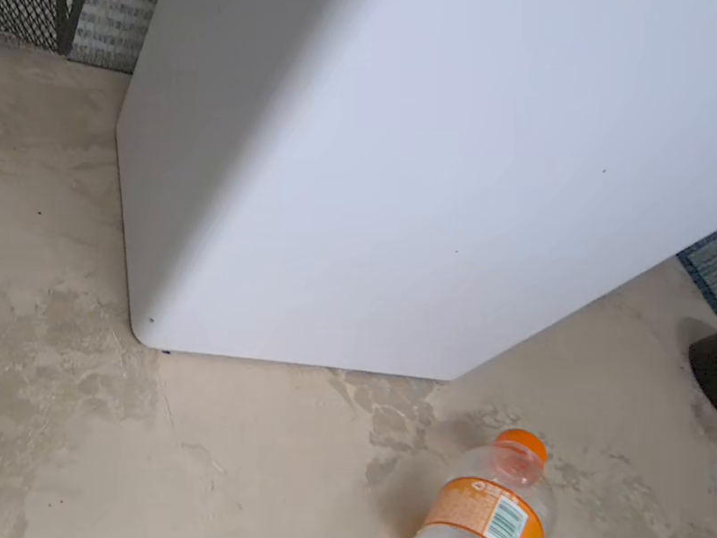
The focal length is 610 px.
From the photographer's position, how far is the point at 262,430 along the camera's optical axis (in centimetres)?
38.2

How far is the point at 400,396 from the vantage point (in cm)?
47.4

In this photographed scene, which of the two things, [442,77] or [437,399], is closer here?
[442,77]

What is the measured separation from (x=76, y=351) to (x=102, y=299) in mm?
41

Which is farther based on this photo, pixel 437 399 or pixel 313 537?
pixel 437 399

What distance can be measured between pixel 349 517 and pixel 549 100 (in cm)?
24.3

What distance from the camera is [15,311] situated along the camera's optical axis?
31.7 centimetres

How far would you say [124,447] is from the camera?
317mm

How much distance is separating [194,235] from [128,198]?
13.4 centimetres

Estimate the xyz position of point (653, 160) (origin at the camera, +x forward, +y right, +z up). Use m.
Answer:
(0.331, 0.119, 0.043)

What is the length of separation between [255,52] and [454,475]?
0.282 meters

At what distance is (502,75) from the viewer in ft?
0.848

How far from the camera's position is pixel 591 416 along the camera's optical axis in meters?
0.597

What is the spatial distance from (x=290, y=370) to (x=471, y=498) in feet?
0.417

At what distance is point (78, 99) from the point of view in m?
0.445

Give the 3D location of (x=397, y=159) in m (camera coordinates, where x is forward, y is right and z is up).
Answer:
(0.280, 0.013, 0.043)

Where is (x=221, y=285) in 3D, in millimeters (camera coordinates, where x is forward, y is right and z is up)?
(321, -72, -8)

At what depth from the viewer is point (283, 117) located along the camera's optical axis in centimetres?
24.4

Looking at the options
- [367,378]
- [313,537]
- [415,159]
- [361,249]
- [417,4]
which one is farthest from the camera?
[367,378]

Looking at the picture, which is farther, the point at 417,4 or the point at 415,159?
the point at 415,159

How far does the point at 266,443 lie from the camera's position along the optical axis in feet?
1.243

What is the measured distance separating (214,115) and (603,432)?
1.451ft

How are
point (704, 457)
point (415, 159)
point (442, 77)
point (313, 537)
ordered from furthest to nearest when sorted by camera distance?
point (704, 457) → point (313, 537) → point (415, 159) → point (442, 77)
